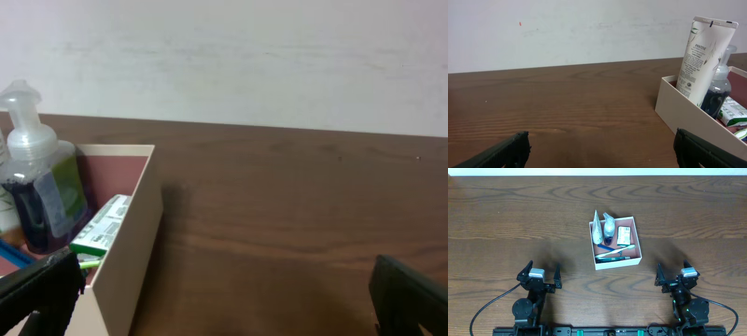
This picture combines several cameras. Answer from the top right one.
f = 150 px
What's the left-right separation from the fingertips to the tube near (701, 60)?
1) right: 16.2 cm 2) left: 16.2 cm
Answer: 1
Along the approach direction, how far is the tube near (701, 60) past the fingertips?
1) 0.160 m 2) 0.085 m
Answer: 1
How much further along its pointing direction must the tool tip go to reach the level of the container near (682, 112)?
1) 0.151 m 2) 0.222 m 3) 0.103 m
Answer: 1
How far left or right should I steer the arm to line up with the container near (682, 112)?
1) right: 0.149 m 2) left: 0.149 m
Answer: 1
